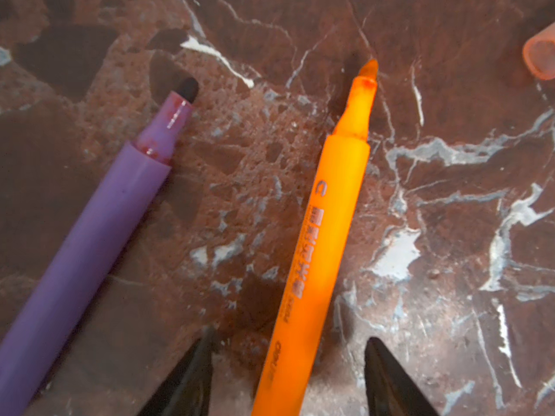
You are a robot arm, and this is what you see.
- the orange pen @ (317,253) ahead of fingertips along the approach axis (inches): 0.5
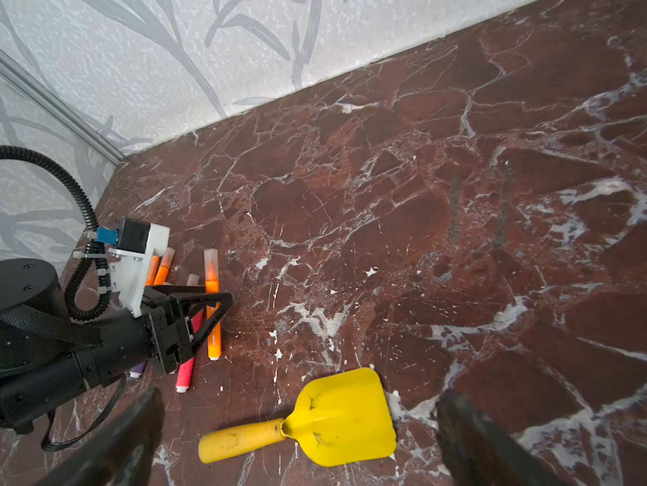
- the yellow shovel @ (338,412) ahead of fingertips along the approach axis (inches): 3.8
